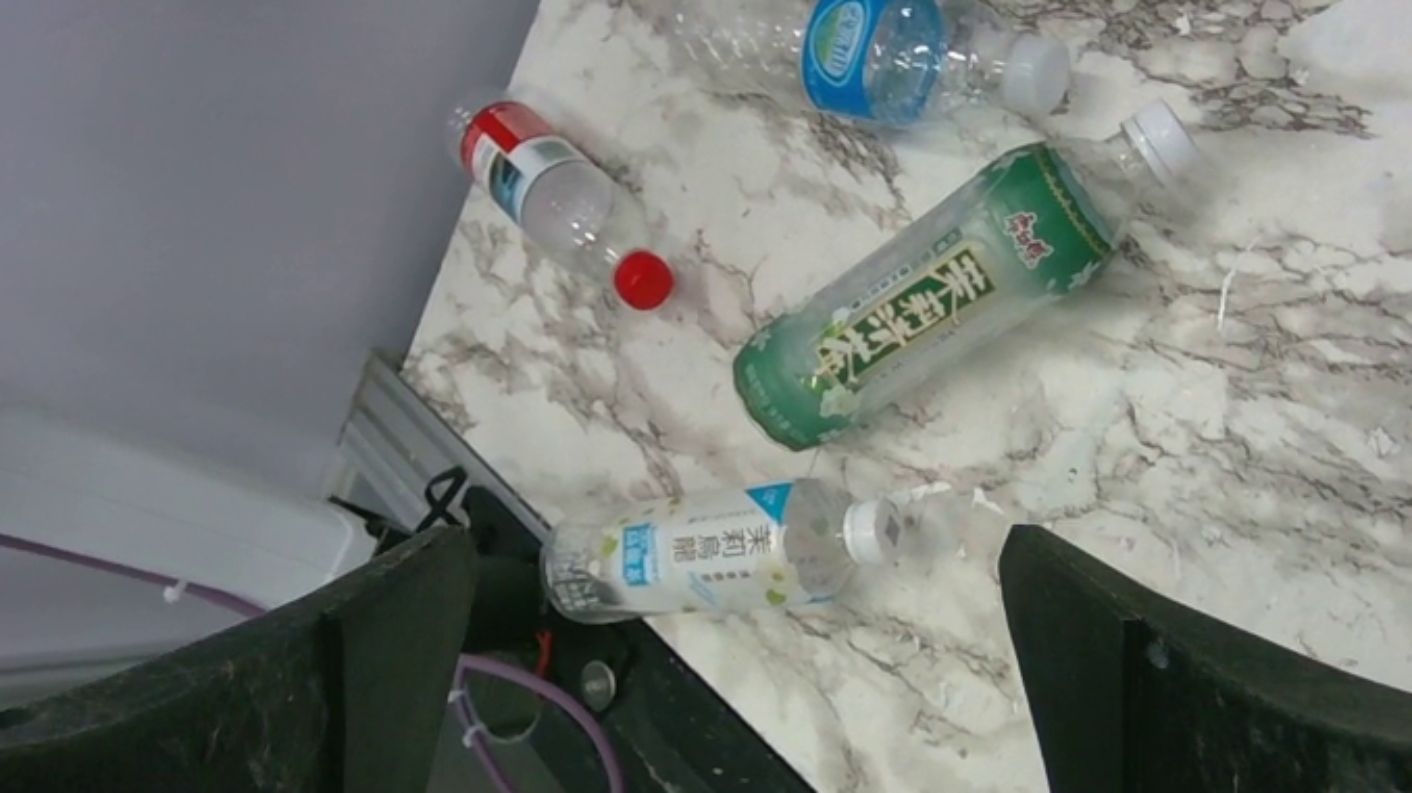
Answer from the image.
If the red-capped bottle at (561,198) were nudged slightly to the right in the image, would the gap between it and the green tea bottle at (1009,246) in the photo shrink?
yes
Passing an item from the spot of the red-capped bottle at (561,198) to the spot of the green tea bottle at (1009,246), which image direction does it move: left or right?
right
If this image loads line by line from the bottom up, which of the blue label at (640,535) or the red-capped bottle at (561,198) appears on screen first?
the blue label
